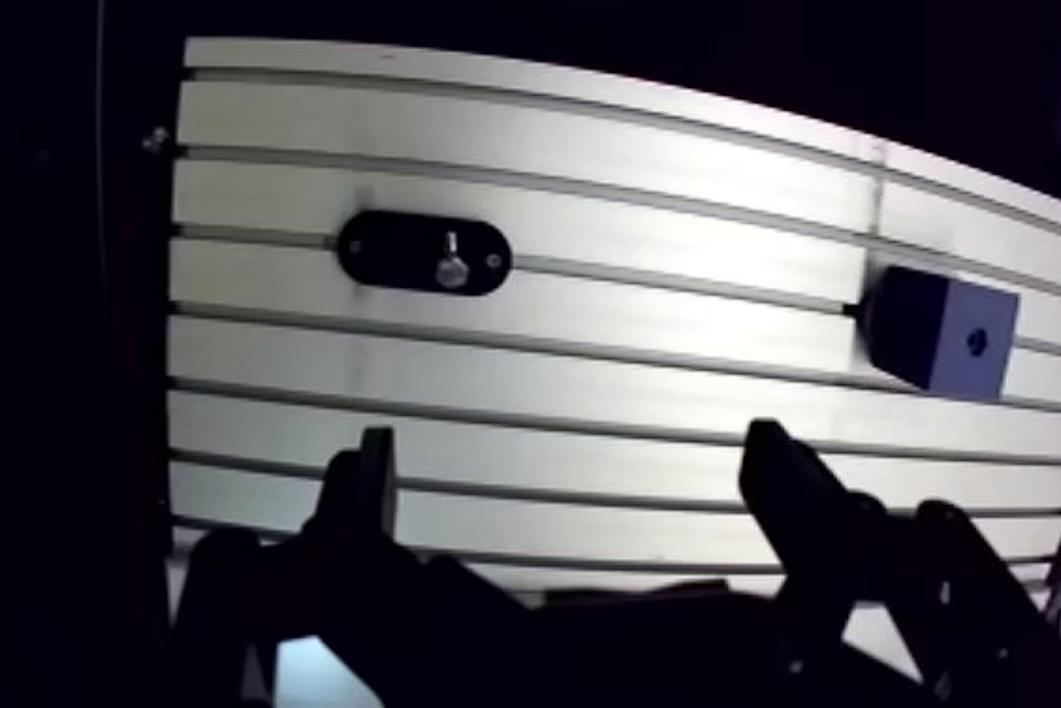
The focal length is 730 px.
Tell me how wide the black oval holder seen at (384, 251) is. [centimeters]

4.6

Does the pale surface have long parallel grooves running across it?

Yes, it does.

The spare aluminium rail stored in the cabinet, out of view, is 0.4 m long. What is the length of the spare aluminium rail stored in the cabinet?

The spare aluminium rail is 0.4 m long.

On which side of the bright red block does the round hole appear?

The block with the round hole is not bright red but a dark bluish-grey.

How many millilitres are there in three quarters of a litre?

750 millilitres

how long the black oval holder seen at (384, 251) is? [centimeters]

10.7

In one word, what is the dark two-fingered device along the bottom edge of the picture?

Gripper

